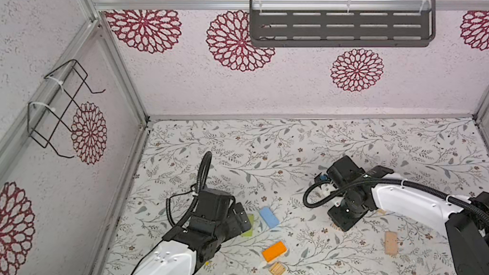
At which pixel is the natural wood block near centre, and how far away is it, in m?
(277, 269), 0.884 m
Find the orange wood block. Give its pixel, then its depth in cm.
(270, 253), 92.2 cm
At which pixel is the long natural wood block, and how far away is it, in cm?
(391, 237), 94.8 cm
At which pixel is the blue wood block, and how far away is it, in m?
(270, 218), 0.983 m
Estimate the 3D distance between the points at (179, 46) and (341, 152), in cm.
59.3
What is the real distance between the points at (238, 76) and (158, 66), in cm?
24.9
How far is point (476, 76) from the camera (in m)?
1.17
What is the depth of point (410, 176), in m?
1.09
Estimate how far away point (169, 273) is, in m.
0.55
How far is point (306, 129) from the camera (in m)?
1.21
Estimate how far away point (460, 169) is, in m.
1.10
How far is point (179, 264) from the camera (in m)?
0.57
